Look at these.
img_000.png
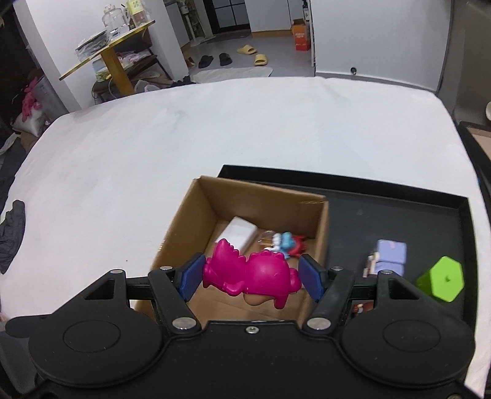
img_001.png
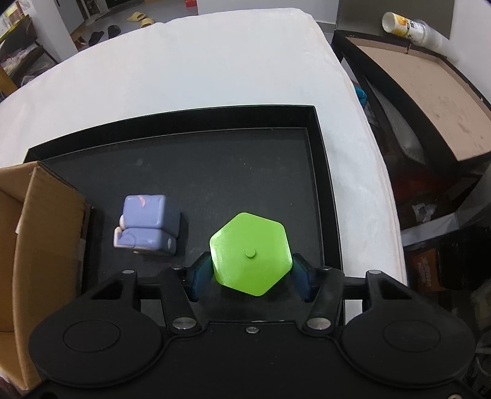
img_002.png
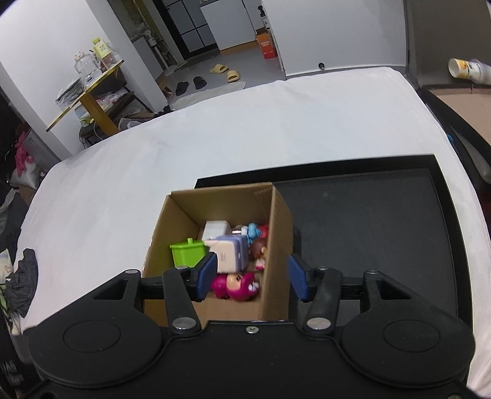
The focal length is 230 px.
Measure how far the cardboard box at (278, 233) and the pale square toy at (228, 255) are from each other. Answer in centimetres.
6.8 centimeters
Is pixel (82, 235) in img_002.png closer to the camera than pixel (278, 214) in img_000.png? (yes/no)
No
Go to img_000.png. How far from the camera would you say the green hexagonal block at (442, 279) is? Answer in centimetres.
18.4 centimeters
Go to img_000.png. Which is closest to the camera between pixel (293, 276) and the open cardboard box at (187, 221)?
Pixel (293, 276)
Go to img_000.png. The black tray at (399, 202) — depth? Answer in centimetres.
29.3 centimeters
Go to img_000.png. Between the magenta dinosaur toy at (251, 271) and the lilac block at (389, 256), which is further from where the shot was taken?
The lilac block
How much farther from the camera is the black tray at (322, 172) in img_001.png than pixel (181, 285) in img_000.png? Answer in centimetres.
10.1 centimeters
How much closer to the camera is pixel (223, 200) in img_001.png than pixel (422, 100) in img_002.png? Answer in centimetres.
17.5 centimeters
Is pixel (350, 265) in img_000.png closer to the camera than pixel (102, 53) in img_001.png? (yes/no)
Yes
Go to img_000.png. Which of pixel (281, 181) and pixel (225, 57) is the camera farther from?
Pixel (225, 57)
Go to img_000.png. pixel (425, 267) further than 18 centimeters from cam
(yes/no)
Yes
